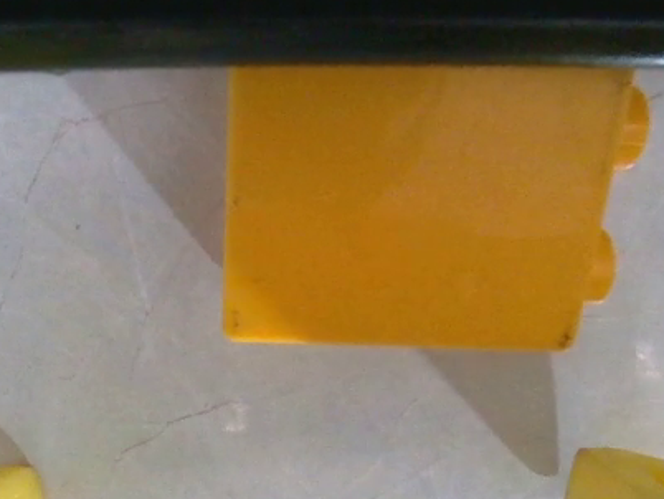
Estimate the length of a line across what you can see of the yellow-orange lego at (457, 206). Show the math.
Real span ~ 3.8 cm
Opposite edges: (227, 200), (605, 210)
Apparent span = sqrt((605 - 227)**2 + (210 - 200)**2) = 378 px
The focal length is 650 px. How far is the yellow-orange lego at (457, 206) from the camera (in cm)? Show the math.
Distance = focal length * real span / apparent span = 650 * 3.8 / 378 = 6.5 cm
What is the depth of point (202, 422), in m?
0.089
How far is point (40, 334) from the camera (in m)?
0.084
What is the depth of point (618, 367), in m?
0.088
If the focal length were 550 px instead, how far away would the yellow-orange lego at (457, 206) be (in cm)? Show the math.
Distance = focal length * real span / apparent span = 550 * 3.8 / 378 = 5.5 cm
